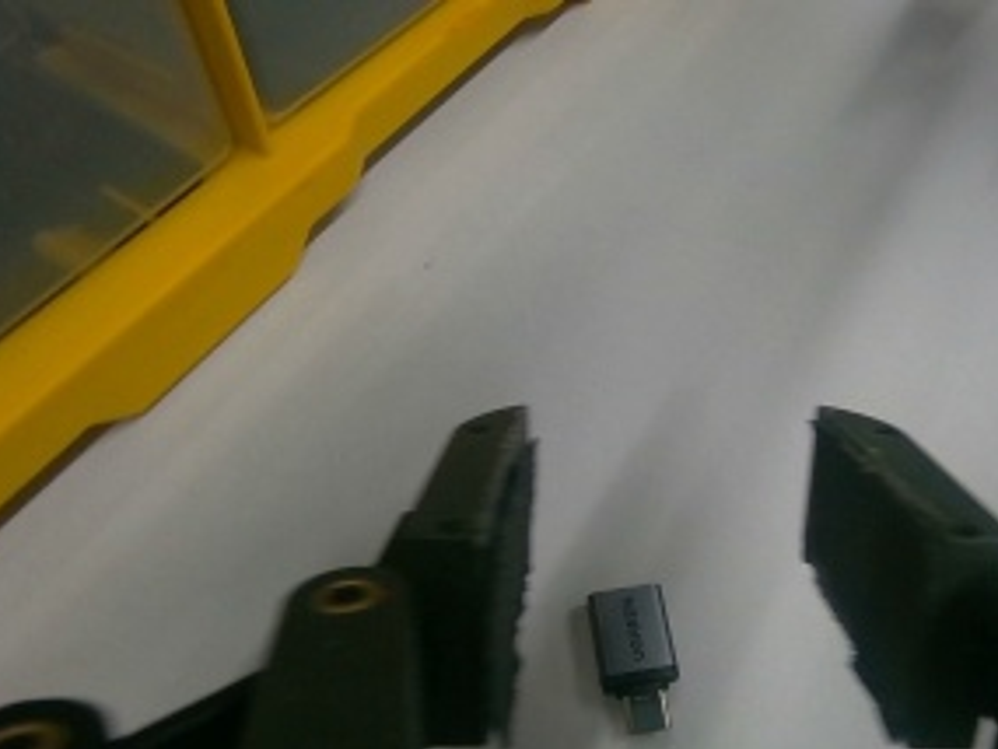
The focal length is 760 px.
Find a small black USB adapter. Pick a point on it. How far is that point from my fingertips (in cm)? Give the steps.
Where the fingertips would meet: pixel (670, 470), depth ≈ 11.4 cm
Small black USB adapter: pixel (635, 656), depth ≈ 14.4 cm
Forward = object depth − fingertip depth = 14.4 − 11.4 = 3.0 cm
Right of the fingertips ≈ -0.4 cm
Down from the fingertips ≈ 3.7 cm
Straight-line distance = √(forward² + right² + down²) = √(3.0² + (-0.4)² + 3.7²) = 4.8 cm
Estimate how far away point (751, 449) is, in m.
0.178
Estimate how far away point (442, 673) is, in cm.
7.6
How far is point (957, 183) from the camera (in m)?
0.233
